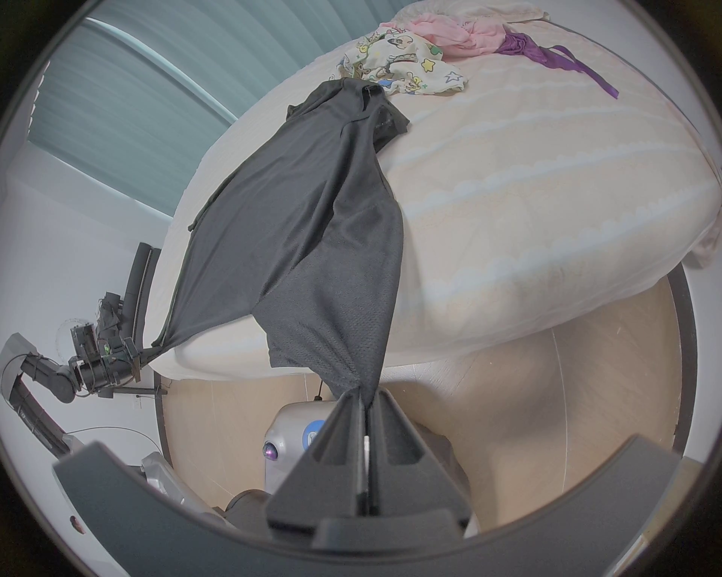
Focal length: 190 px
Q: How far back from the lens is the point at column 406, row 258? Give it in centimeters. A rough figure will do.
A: 16 centimeters
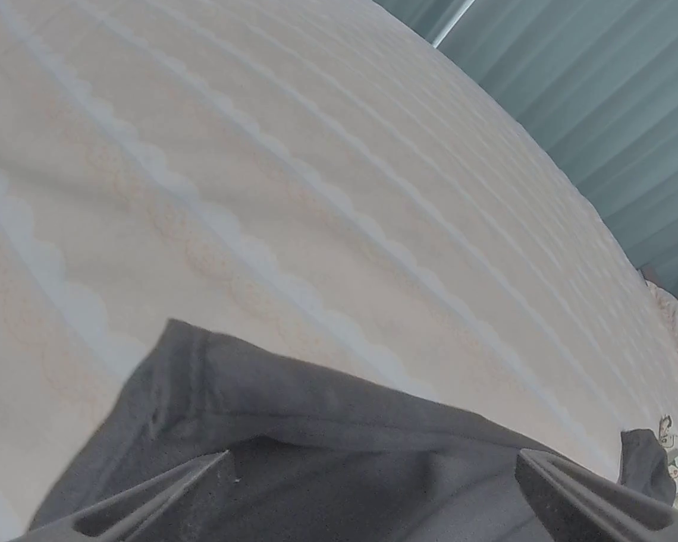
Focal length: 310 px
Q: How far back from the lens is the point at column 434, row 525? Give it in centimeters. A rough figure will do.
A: 11 centimeters
